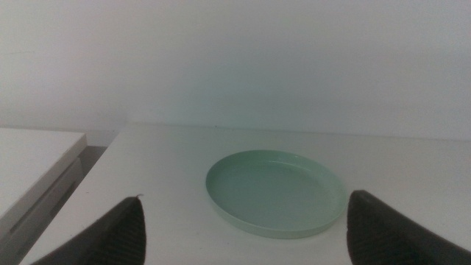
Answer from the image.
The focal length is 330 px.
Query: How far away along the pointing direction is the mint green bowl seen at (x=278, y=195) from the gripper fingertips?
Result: That'd be 0.299 meters.
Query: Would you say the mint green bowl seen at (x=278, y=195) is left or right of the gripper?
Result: Pretty sure it's right.
